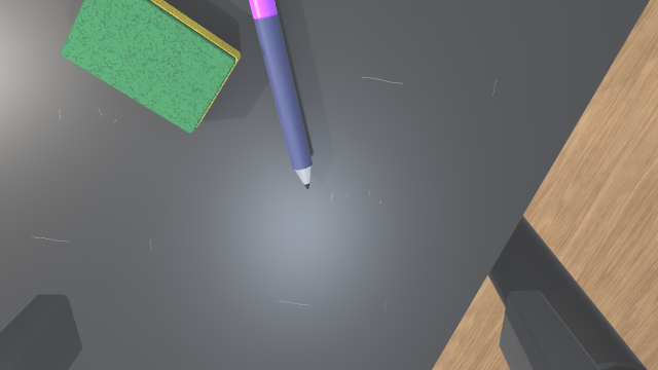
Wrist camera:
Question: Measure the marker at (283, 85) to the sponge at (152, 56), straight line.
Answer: Close to 8.6 cm.

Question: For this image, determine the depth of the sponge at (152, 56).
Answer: Its depth is about 30.2 cm.

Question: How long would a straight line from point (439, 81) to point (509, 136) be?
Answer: Straight line: 7.1 cm.

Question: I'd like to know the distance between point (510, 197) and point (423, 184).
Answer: Approximately 7.3 cm.

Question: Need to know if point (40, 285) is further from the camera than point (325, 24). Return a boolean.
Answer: True

